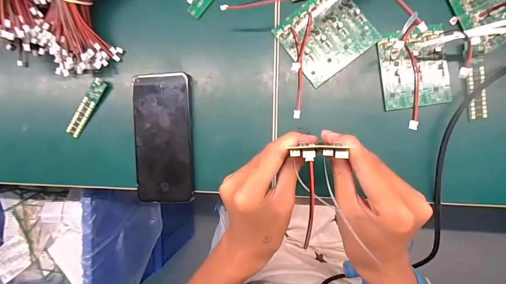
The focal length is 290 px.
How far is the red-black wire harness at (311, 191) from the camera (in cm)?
20.9
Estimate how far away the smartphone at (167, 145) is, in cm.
35.3
